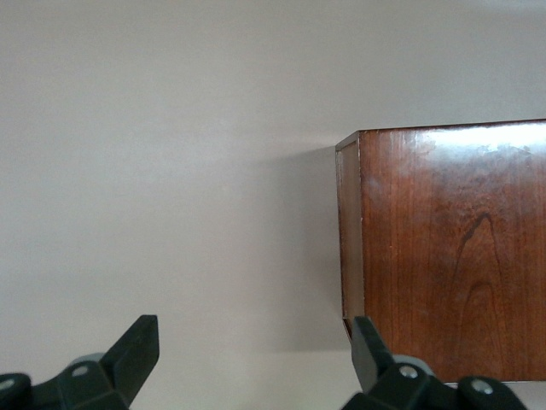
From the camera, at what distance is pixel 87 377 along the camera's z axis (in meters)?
0.106

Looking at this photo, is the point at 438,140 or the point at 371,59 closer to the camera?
the point at 438,140

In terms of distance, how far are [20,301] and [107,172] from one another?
0.332m

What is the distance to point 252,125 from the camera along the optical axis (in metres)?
0.631

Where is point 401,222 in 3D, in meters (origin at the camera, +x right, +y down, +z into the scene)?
(0.162, 0.018, 0.424)

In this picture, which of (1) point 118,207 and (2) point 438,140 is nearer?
(2) point 438,140

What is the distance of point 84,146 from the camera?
0.649 metres

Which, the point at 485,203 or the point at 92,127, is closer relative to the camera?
the point at 485,203

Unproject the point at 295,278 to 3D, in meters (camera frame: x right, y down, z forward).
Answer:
(0.039, 0.138, 0.654)

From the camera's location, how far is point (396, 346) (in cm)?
44.0

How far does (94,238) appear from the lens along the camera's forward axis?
0.665 meters

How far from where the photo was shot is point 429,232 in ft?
1.391

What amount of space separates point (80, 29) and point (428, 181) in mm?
679

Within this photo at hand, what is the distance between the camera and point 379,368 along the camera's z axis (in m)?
0.116

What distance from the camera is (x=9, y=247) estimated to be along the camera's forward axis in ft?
2.213

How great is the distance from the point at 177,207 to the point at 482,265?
521 mm

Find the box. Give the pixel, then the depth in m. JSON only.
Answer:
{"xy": [453, 248], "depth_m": 0.424}

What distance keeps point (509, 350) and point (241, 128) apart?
0.544 metres
